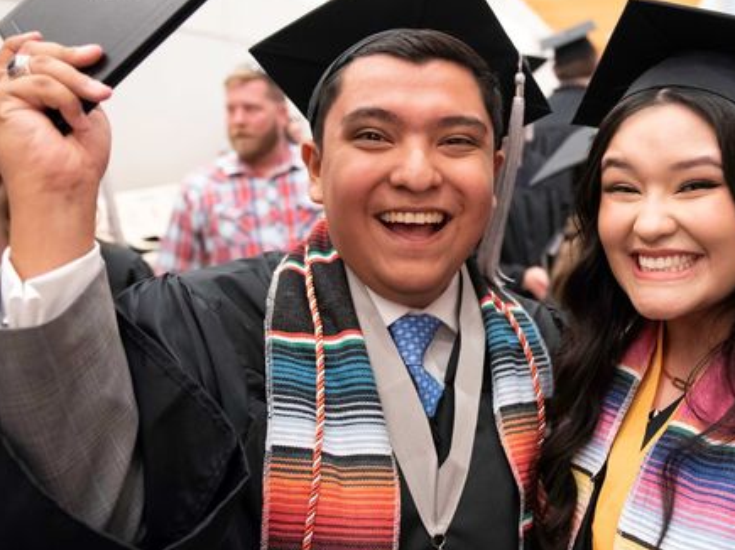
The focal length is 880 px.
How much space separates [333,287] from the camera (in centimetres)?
164

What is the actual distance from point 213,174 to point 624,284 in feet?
10.9

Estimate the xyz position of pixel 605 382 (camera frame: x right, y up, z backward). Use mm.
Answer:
(472, -213, -1707)

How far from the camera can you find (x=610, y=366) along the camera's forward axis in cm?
172

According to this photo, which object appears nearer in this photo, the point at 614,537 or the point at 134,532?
the point at 134,532

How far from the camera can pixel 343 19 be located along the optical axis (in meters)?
1.71

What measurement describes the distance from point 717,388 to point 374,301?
64cm

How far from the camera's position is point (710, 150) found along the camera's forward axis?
1.48 metres

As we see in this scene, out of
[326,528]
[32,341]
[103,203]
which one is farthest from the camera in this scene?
[103,203]

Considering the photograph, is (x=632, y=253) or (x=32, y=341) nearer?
(x=32, y=341)

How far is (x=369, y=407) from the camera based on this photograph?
59.8 inches

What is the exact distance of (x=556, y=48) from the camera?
5154mm

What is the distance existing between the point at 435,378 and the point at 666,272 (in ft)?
1.52

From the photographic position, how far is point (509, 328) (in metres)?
1.72

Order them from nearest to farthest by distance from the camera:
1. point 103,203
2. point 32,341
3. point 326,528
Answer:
point 32,341 < point 326,528 < point 103,203

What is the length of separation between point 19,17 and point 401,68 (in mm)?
622

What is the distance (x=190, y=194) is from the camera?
449 centimetres

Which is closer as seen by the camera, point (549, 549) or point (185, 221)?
point (549, 549)

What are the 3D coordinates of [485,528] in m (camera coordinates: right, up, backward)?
(0.21, -0.44, -1.52)

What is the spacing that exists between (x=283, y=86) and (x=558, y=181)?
2858 millimetres

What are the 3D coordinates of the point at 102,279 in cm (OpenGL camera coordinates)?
(-36, 0, -125)

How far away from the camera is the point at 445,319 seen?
5.49 ft

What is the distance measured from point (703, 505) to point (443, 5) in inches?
40.9
